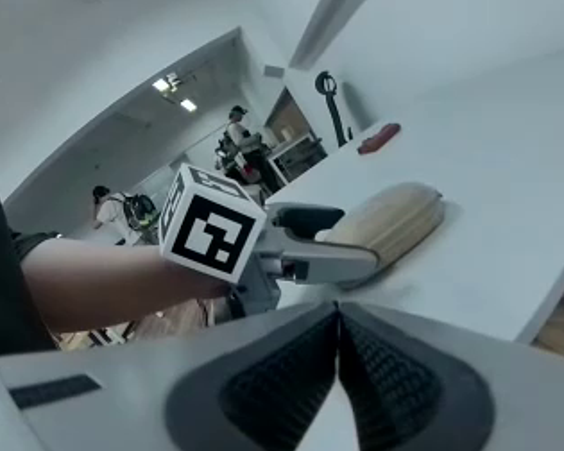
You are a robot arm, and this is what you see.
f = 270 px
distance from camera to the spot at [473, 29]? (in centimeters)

64.0 centimeters

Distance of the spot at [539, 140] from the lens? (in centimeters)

25.0 centimeters

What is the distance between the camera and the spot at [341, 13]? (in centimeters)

126.2 centimeters

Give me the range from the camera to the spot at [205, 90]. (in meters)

4.647 meters

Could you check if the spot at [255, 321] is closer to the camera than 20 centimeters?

Yes

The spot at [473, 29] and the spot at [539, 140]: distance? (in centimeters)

77.4 centimeters

